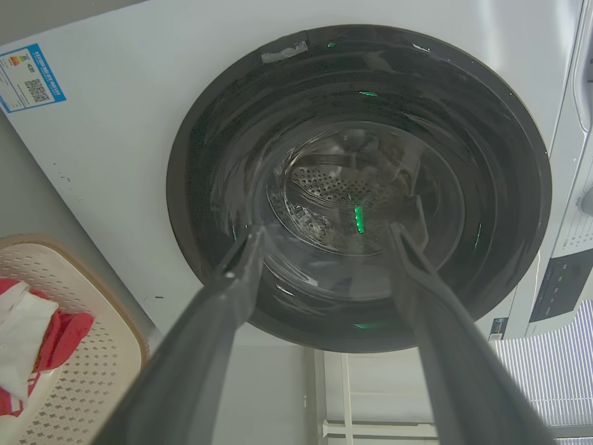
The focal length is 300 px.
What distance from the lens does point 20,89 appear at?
16.70 inches

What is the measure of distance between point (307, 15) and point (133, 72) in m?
0.22

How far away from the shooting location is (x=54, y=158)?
1.577 ft

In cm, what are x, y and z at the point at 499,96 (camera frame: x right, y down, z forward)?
(20.6, -12.9, 27.9)

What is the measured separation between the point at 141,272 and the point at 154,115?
12.32 inches

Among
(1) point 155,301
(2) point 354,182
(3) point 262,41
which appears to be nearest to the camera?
(3) point 262,41

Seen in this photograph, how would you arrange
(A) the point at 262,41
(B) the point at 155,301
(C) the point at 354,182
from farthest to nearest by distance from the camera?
(B) the point at 155,301 → (C) the point at 354,182 → (A) the point at 262,41

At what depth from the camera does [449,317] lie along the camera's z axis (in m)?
0.07

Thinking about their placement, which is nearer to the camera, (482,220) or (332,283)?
(482,220)

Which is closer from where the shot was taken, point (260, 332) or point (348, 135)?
point (348, 135)

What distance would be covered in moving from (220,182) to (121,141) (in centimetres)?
15.6

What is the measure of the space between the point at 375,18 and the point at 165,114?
0.907 feet

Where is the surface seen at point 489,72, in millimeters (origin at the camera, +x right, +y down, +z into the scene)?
(192, -151, 273)

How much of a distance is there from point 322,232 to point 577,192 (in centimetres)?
38.2

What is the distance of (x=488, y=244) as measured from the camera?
0.38 meters

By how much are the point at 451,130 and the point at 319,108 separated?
149mm

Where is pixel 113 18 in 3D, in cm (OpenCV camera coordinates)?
(-20.6, -23.0, 34.5)

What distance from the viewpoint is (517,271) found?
391 mm

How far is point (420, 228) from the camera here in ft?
1.46

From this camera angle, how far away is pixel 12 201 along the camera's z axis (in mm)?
471

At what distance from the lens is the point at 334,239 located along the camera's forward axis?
520mm

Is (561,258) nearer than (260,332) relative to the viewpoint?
Yes

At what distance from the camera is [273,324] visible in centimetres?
52.3
